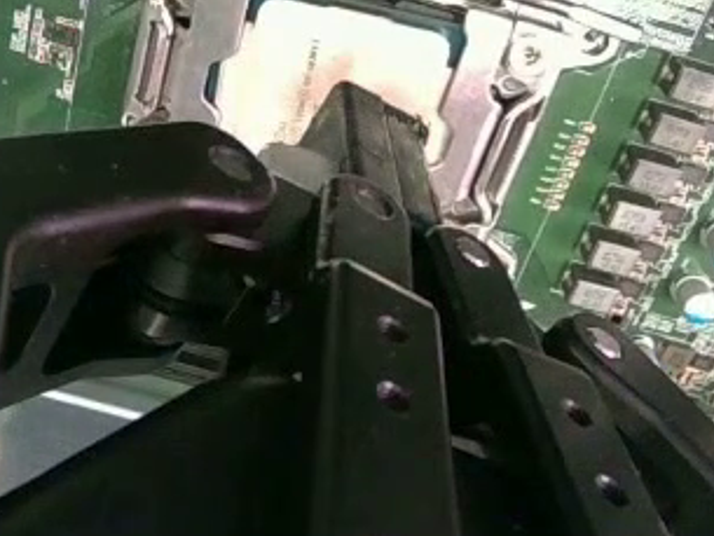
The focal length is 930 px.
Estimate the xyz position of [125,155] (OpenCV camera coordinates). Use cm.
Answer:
(-2.7, -1.3, 10.6)

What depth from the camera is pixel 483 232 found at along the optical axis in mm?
210

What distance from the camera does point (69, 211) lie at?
0.300 ft

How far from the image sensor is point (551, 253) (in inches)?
8.58

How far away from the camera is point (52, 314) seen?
97mm

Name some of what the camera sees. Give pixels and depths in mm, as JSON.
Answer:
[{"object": "cpu", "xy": [303, 55], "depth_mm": 185}]

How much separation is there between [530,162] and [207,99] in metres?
0.072

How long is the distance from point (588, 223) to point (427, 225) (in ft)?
0.280

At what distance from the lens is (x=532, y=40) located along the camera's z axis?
18.4 cm

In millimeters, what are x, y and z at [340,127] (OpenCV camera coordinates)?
(-3, -23, 152)

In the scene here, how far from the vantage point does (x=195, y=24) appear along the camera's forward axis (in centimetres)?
18.3

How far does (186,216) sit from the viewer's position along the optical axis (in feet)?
0.349

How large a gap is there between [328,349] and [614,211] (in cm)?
13.0

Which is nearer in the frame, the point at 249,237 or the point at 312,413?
the point at 312,413

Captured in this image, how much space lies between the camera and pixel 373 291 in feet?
0.334

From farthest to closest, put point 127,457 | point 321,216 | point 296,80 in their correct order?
1. point 296,80
2. point 321,216
3. point 127,457

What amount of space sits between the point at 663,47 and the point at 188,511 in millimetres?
153

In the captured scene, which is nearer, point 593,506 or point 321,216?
point 593,506
